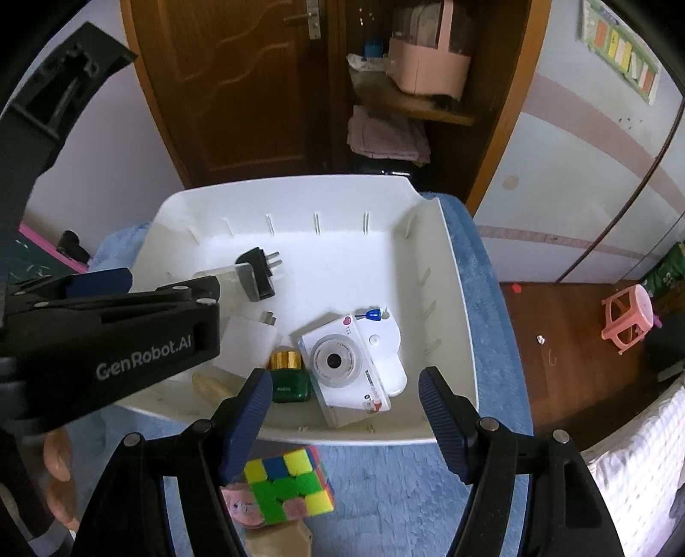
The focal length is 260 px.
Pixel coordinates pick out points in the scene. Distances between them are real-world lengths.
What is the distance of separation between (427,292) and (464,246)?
0.109m

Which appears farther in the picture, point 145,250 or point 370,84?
point 370,84

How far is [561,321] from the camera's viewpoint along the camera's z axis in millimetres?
977

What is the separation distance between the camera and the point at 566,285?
3.499ft

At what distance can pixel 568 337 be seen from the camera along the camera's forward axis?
940 mm

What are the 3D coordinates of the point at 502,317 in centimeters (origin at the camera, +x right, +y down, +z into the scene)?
(18.1, 1.7, 26.9)

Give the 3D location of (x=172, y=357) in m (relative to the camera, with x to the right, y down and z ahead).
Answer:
(-0.050, 0.016, 0.063)

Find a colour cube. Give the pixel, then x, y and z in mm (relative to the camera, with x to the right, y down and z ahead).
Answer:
[291,488], at (-40, 134, 154)

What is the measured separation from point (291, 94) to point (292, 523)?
4.099 ft

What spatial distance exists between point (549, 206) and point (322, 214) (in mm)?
777

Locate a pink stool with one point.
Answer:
(629, 316)

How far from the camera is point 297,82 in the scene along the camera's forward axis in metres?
0.772

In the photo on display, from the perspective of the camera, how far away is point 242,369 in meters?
0.216

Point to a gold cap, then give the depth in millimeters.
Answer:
(286, 360), 221 millimeters

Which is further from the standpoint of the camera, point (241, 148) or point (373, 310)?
point (241, 148)

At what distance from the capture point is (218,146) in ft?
3.296

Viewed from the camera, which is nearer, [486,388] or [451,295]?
[451,295]

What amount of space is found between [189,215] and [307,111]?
0.949 metres

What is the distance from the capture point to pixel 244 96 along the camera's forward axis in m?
0.798

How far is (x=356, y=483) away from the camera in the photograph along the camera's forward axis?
0.198 metres
